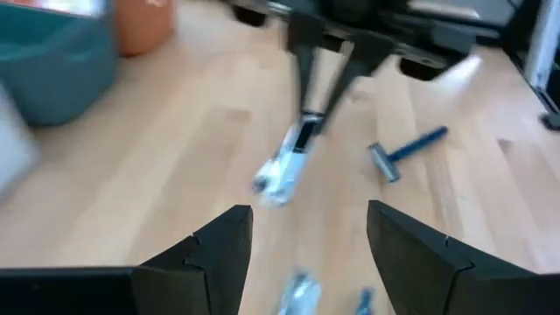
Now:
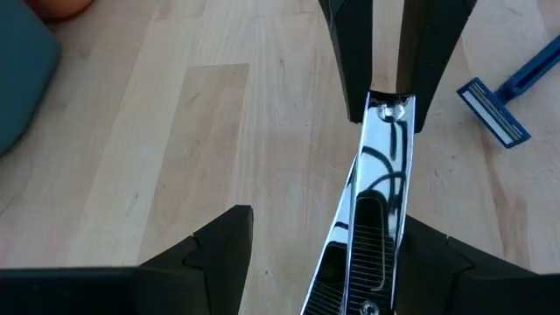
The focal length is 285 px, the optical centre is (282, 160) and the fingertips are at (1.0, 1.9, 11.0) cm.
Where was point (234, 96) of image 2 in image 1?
[236, 131]
